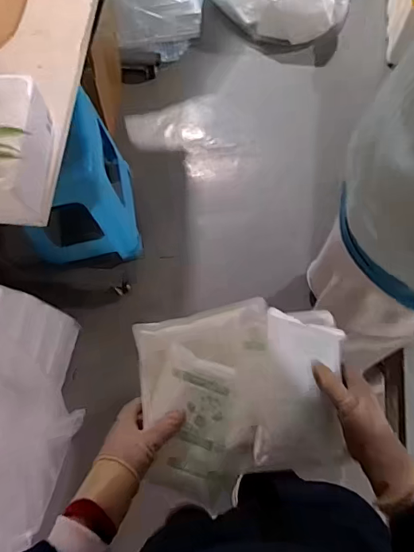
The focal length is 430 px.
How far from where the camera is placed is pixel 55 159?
2.780 feet

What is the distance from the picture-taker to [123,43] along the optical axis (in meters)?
1.75

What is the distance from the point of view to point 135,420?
54.0 centimetres

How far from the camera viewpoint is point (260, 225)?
1624mm

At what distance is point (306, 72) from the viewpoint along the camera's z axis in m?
1.85

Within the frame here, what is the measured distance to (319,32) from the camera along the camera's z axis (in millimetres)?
1792

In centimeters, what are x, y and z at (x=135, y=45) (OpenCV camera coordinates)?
(-29.5, -94.5, 178.0)

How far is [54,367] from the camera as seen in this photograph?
1225 millimetres

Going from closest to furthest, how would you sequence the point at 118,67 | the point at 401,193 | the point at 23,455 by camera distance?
the point at 401,193 < the point at 23,455 < the point at 118,67

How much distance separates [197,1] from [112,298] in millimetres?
1264

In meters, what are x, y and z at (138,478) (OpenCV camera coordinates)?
(-0.074, 0.219, 0.472)

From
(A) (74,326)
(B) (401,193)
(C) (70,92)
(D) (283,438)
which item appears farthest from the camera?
(A) (74,326)

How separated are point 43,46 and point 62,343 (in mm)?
782

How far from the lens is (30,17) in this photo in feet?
3.10

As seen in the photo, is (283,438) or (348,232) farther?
(348,232)

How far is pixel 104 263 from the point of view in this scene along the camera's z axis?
1.49m

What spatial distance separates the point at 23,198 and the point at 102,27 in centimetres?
109.9

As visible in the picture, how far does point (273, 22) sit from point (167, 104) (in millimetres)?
552

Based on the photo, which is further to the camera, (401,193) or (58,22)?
(58,22)

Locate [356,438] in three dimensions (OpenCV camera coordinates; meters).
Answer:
(0.175, 0.190, 0.510)

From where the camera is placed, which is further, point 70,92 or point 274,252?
point 274,252

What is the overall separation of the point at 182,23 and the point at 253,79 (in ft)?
1.22

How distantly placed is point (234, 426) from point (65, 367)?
2.964 ft
